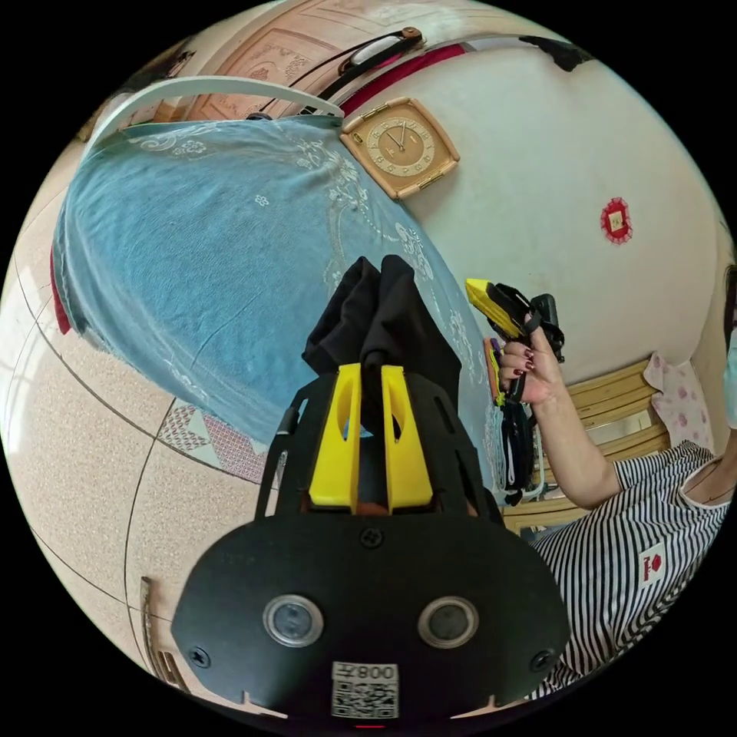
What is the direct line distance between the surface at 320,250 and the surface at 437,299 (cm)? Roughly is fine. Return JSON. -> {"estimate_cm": 70}
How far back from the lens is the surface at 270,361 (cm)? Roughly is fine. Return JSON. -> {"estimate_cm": 28}
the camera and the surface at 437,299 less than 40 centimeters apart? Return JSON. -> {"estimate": false}
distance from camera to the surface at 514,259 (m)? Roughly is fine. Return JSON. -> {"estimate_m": 1.21}
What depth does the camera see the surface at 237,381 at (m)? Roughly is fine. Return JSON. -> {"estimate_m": 0.26}
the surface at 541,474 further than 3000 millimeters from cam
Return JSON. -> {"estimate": false}
